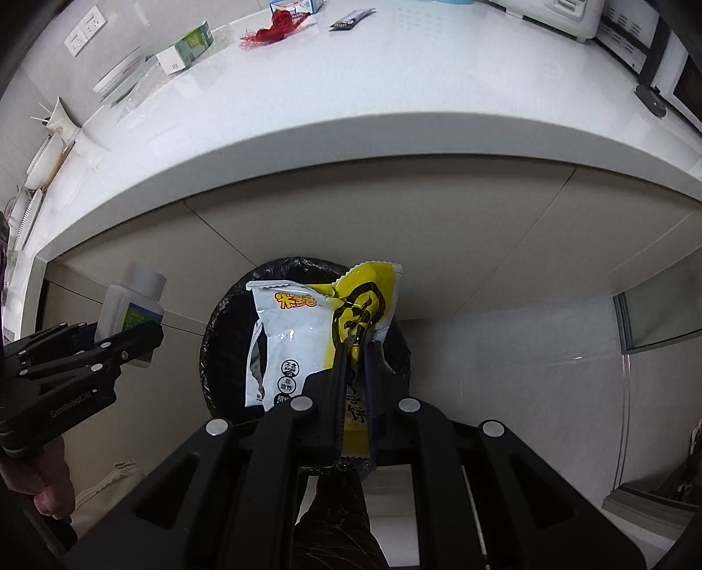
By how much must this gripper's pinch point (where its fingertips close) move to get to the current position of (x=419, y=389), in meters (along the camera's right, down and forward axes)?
(0.208, 0.316, 0.731)

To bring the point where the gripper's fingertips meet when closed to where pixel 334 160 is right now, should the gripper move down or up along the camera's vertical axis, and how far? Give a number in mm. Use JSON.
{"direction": "up", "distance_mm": 123}

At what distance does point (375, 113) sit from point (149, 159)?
0.646 feet

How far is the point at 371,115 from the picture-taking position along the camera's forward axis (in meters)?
0.138

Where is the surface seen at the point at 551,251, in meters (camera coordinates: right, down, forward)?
(0.317, -0.058, 0.360)

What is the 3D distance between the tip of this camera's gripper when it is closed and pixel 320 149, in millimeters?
133

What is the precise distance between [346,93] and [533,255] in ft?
1.260

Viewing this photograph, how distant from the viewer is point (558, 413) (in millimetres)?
746

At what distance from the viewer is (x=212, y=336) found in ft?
1.115

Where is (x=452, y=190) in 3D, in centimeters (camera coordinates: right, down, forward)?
(8.9, -9.0, 23.4)

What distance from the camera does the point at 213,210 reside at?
0.804 ft

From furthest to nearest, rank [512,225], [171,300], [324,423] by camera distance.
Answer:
[171,300], [512,225], [324,423]

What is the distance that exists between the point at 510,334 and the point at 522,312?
9.5 cm

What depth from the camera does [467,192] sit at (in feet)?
0.773

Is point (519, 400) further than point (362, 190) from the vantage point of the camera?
Yes

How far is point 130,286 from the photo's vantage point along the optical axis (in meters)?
0.130

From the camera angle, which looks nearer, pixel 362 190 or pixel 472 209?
pixel 362 190

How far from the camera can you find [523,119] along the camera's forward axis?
127 millimetres

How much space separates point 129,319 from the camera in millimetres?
124

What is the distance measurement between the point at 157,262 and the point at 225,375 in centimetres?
21.1

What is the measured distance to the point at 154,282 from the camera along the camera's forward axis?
145mm

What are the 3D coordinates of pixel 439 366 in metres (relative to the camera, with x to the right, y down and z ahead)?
(0.280, 0.276, 0.873)

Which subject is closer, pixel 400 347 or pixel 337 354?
pixel 337 354

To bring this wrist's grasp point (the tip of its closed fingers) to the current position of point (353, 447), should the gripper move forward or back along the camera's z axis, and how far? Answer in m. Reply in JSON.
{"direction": "back", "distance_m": 0.023}

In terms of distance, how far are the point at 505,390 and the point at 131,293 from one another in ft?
3.370

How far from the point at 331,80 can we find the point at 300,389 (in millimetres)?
206

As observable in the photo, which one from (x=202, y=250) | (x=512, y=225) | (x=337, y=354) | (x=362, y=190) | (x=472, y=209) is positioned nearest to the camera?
(x=337, y=354)
